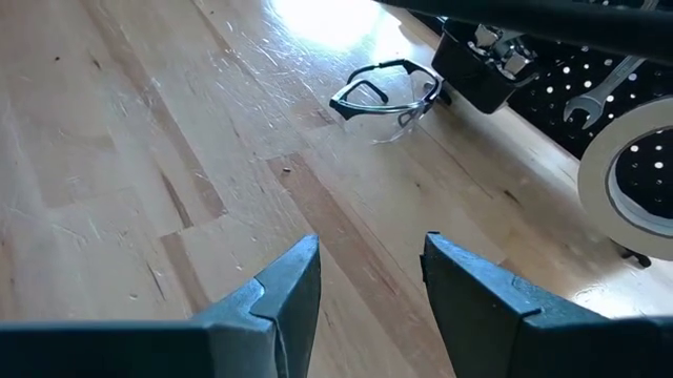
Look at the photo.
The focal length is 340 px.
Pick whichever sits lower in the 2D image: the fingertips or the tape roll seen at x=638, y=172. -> The fingertips are lower in the 2D image.
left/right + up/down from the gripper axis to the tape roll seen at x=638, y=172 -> Move 29.4 centimetres to the right and 4.9 centimetres down.
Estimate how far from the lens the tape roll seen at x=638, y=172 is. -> 34.7 centimetres, roughly.
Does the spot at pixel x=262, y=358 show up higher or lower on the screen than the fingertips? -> The spot at pixel x=262, y=358 is lower in the photo.
